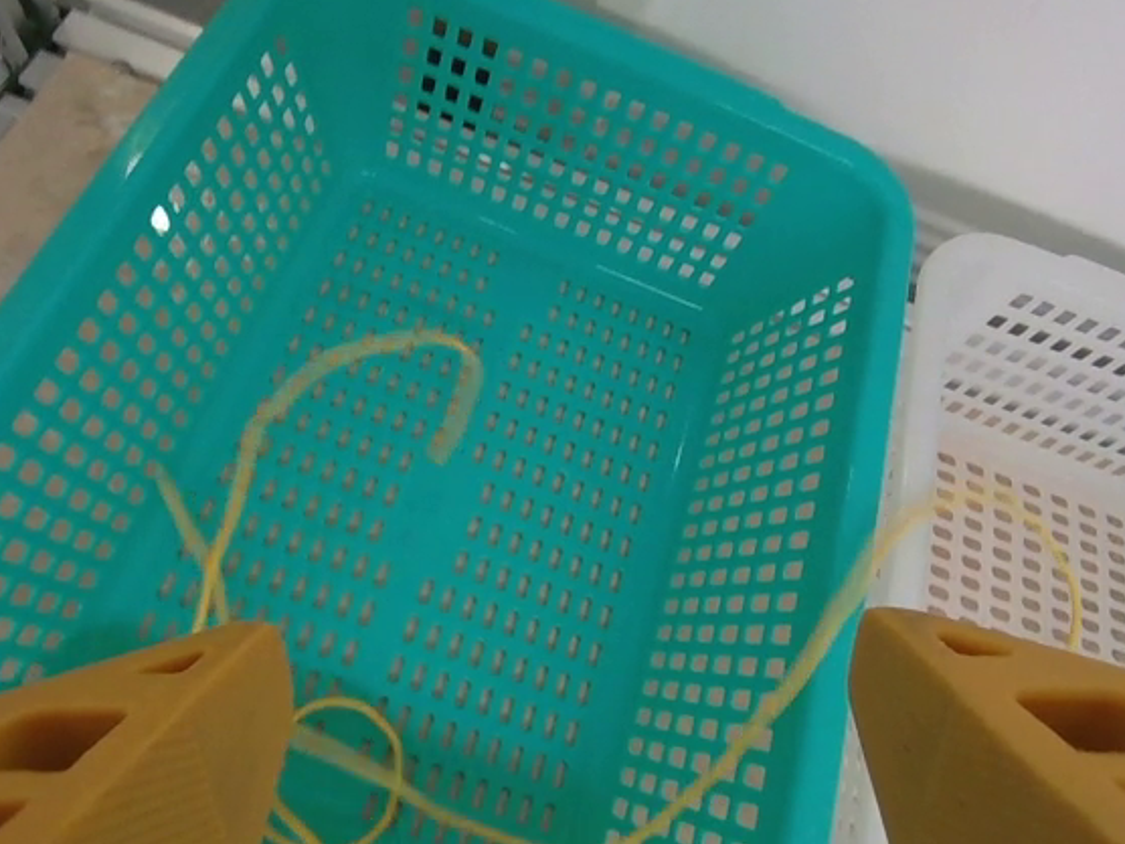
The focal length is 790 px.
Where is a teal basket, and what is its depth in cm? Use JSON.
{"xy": [395, 142], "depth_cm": 35.8}
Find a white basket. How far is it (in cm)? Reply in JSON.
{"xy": [1057, 375], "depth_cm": 34.9}
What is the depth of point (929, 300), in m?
0.29
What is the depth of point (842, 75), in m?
0.39
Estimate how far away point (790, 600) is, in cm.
25.5
